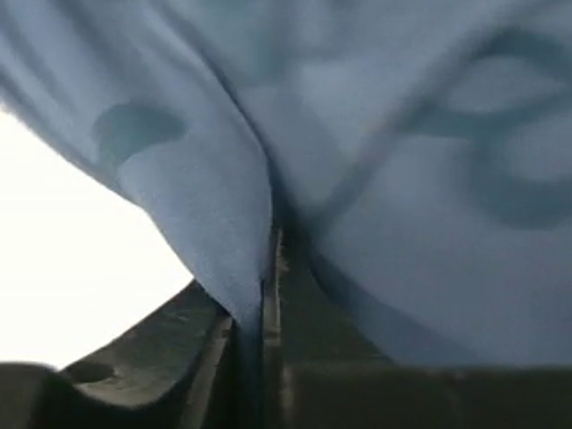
Input: Camera-to-point (x=325, y=120) range? Use cm. Round it. Just the number.
Output: 16
Input: Give the 3D distance separating point (x=225, y=355) and point (x=114, y=107). Use cm. Round it. Just the number.
Output: 8
Input: Which one is more distant from the lens: point (x=339, y=64) or point (x=152, y=134)?
Output: point (x=339, y=64)
Input: Camera distance of point (x=426, y=273)? Use cm. Round it. Just the number.
Output: 16
